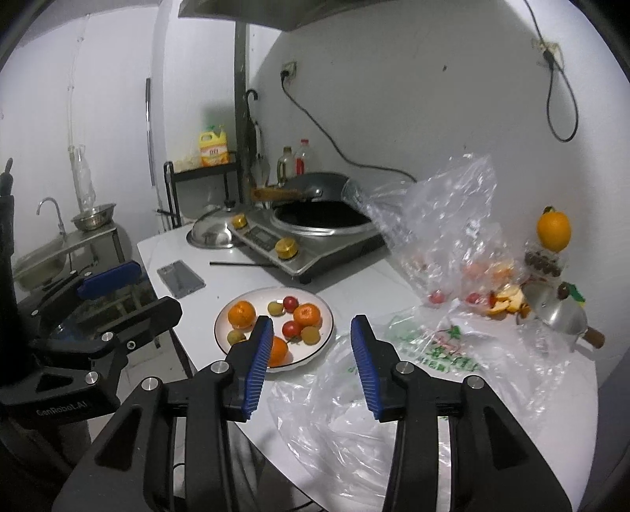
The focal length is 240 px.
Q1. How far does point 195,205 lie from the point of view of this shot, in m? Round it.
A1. 1.25 meters, roughly.

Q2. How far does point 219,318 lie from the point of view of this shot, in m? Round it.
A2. 0.35 meters, roughly.

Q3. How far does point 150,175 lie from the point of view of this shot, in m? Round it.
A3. 1.24 meters, roughly.

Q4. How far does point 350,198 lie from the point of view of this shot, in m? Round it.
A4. 0.58 meters, roughly.

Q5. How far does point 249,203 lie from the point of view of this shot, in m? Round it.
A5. 1.23 meters, roughly.

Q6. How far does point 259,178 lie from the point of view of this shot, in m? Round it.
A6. 1.17 meters, roughly.

